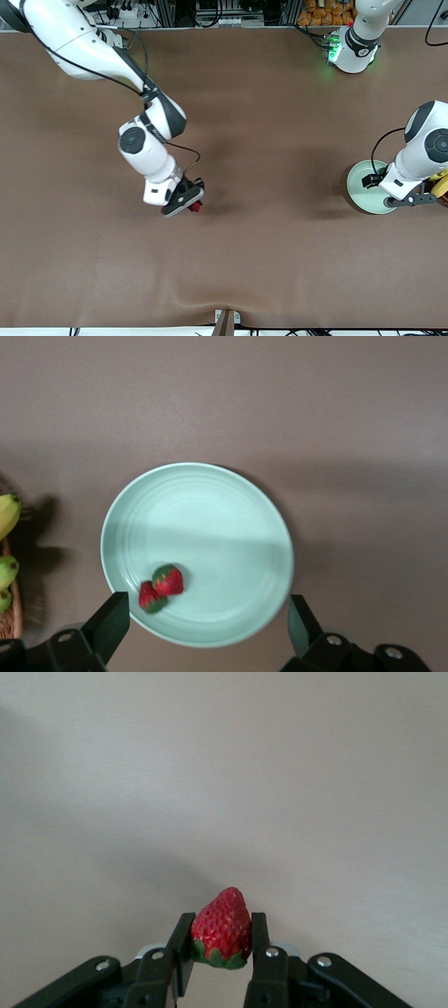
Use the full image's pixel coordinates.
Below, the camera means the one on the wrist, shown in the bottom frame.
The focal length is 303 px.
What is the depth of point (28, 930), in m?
0.27
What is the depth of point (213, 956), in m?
0.14
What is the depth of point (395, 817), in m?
0.24
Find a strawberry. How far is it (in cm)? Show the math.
Position in the image: (221, 928)
Opposite edges: (220, 892), (220, 967)
Apparent size = 967 − 892 = 75 px
Real size ≈ 3.7 cm
Depth = focal length × real size / apparent size = 303 × 3.7 / 75 = 14.9 cm
